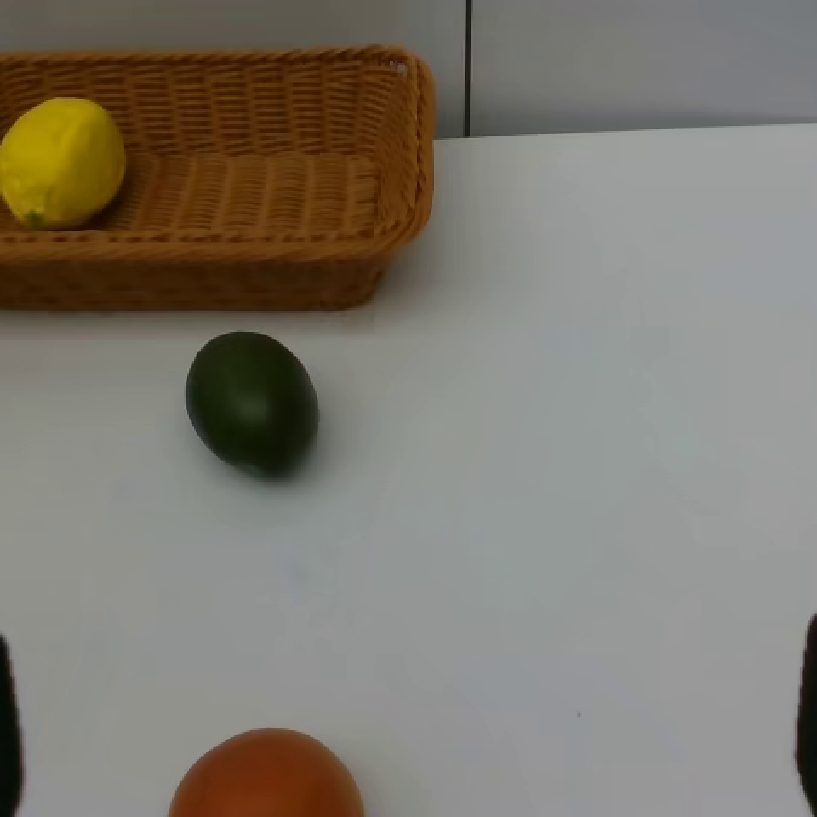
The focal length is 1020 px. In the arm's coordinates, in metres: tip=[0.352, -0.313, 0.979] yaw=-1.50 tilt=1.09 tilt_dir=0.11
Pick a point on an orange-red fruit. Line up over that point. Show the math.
Orange-red fruit: pixel (268, 782)
Where the gripper would land: below the picture
Offset right in the picture ≈ -0.055 m
Offset up in the picture ≈ 0.069 m
Picture right, in the arm's axes = (cos(yaw), sin(yaw)) = (cos(-1.50), sin(-1.50)) = (0.071, -0.997)
Picture up, in the arm's axes = (-sin(yaw), cos(yaw)) = (0.997, 0.071)
Move = offset right · picture right + offset up · picture up = -0.055 · (0.071, -0.997) + 0.069 · (0.997, 0.071) = (0.065, 0.060) m
Target = tip + move = (0.352, -0.313) + (0.065, 0.060) = (0.417, -0.253) m
Length of the move = √(0.065² + 0.060²) = 0.088 m
Lined up to begin with (within 0.02 m)? 0.088 ≥ 0.02, so no
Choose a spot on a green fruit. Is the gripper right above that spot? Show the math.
Green fruit: pixel (252, 400)
Where the gripper would land: below the picture
Offset right in the picture ≈ -0.075 m
Offset up in the picture ≈ 0.246 m
Picture right, in the arm's axes = (cos(yaw), sin(yaw)) = (cos(-1.50), sin(-1.50)) = (0.071, -0.997)
Picture up, in the arm's axes = (-sin(yaw), cos(yaw)) = (0.997, 0.071)
Move = offset right · picture right + offset up · picture up = -0.075 · (0.071, -0.997) + 0.246 · (0.997, 0.071) = (0.240, 0.092) m
Target = tip + move = (0.352, -0.313) + (0.240, 0.092) = (0.592, -0.221) m
Length of the move = √(0.240² + 0.092²) = 0.257 m
Lined up (within 0.02 m)? 0.257 ≥ 0.02, so no
